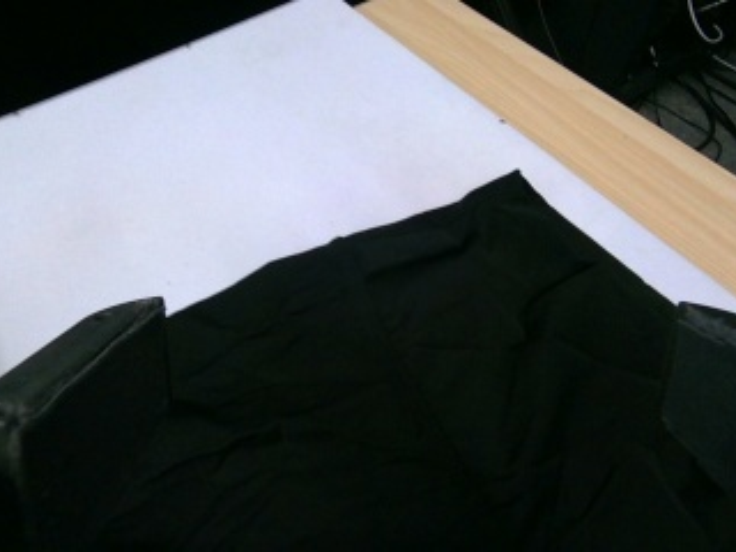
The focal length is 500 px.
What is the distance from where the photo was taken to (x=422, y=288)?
0.236 meters

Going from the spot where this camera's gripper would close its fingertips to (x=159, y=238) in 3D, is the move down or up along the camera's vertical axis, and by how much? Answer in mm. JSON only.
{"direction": "up", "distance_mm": 27}

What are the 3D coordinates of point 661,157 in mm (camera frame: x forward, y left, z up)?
(318, -186, 75)

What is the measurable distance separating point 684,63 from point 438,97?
4.152ft

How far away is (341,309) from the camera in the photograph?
230 mm

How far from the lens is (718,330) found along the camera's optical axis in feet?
0.255

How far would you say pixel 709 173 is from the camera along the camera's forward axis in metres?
0.308

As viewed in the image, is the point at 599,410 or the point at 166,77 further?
the point at 166,77

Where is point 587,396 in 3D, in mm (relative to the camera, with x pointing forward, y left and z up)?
(206, -90, -50)

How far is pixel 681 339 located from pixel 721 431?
1.5 centimetres

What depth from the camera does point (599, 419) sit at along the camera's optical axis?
20.1cm

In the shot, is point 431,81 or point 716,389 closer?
point 716,389

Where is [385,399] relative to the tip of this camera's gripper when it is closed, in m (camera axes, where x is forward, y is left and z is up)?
(0.094, 0.001, -0.044)

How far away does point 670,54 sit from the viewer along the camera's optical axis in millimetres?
1218

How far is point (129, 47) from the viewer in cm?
39.5

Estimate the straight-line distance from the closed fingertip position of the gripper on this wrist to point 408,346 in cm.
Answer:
11.1

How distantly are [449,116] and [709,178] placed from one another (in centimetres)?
16.3

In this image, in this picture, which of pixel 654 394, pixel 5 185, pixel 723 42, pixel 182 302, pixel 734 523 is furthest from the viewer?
pixel 723 42

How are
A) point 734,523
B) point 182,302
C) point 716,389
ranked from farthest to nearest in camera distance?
point 182,302
point 734,523
point 716,389

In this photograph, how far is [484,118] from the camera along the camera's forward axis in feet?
1.022

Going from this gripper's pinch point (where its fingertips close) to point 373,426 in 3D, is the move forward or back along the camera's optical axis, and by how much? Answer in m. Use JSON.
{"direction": "forward", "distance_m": 0.088}

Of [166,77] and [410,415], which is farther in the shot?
[166,77]

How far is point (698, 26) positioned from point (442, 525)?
137.6 cm

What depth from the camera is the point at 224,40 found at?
1.209 ft

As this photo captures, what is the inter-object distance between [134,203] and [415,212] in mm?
159

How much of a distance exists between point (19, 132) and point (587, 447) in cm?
37.4

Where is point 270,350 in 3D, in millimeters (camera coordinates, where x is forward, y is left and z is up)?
(222, 44, -33)
